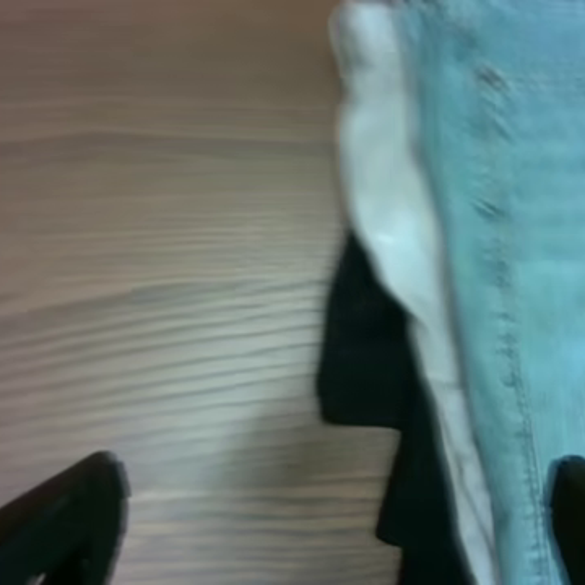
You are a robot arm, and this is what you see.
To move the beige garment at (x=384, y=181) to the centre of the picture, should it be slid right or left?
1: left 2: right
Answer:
1: left
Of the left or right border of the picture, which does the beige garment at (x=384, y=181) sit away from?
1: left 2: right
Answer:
1: left
